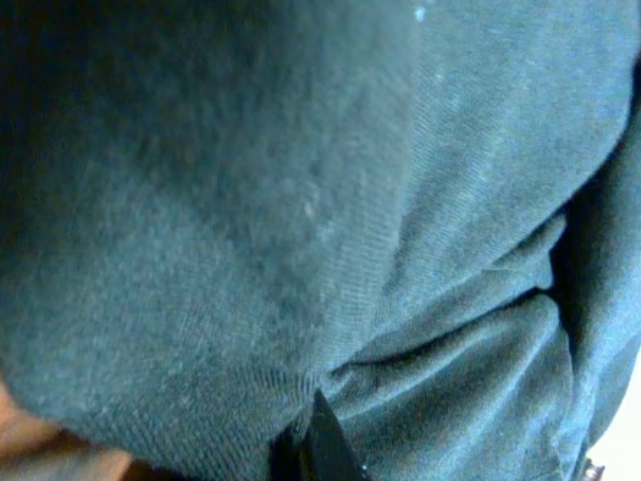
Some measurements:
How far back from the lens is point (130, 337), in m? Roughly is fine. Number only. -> 0.06
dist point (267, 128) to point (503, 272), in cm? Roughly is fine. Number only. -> 11
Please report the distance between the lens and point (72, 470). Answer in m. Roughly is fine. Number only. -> 0.07
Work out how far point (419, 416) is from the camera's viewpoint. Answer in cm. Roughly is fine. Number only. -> 12
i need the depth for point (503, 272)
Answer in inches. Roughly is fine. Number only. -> 6
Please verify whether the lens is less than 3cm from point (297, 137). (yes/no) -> no
